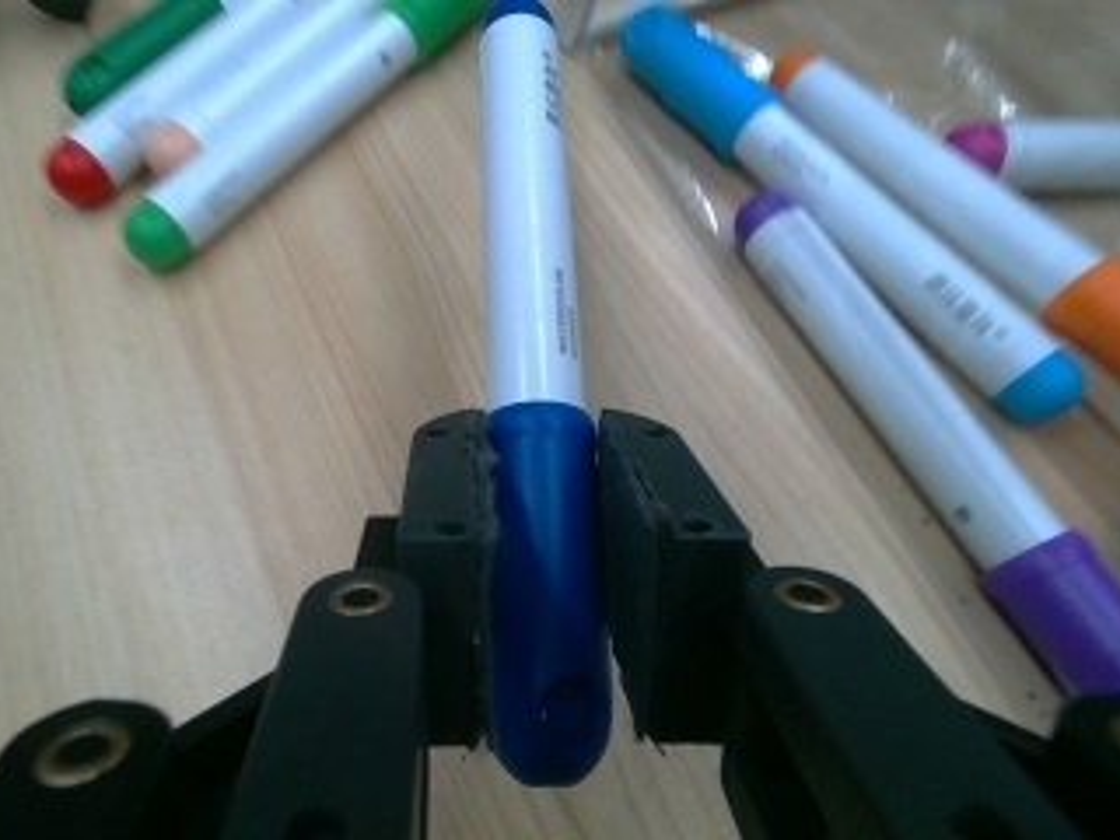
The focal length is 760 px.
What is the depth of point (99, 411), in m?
0.16
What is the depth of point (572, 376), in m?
0.11
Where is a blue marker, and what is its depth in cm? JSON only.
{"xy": [1002, 351], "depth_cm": 14.6}
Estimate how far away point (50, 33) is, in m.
0.21
